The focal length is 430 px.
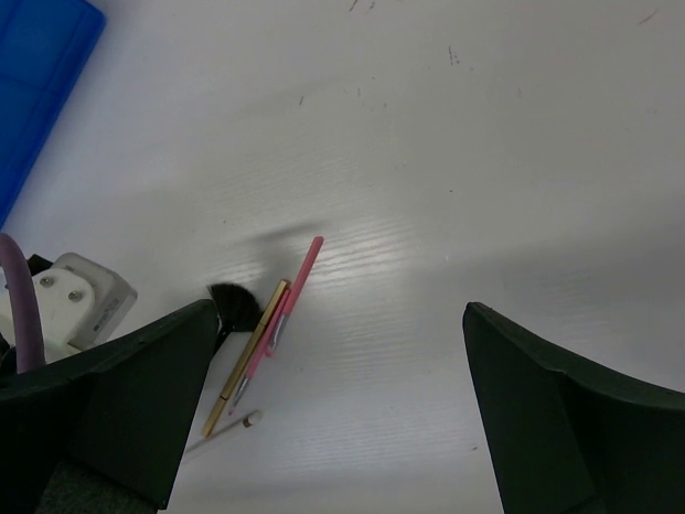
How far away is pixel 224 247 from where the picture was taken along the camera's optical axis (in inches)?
14.19

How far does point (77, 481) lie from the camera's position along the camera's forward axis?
0.08 m

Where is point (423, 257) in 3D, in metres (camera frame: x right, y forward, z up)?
(0.058, 0.312, 0.000)

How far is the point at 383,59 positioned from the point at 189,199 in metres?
0.19

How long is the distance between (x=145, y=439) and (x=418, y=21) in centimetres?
31.3

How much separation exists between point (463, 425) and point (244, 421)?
0.17 meters

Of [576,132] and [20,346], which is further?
[576,132]

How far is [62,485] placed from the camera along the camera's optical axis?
0.08m

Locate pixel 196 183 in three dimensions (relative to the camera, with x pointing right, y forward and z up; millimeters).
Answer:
(-122, 367, 62)

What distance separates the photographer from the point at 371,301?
1.064 ft

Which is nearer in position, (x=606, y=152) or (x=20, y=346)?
(x=20, y=346)

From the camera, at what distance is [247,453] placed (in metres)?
0.36

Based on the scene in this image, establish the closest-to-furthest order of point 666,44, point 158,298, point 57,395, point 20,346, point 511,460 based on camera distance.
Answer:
point 57,395 → point 511,460 → point 20,346 → point 666,44 → point 158,298

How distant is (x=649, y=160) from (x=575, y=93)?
64 mm

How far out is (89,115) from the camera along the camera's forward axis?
0.40 metres

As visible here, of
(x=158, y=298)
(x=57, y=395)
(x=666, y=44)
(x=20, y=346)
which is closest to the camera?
(x=57, y=395)

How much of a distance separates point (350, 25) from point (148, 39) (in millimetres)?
184

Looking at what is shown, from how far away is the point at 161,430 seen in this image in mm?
111

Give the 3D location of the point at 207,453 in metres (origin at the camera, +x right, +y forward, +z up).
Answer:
(-0.115, 0.372, -0.169)

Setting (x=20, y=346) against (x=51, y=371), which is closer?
(x=51, y=371)

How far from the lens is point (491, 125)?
0.29m

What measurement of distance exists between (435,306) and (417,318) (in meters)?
0.02

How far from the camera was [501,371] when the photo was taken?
0.11 metres
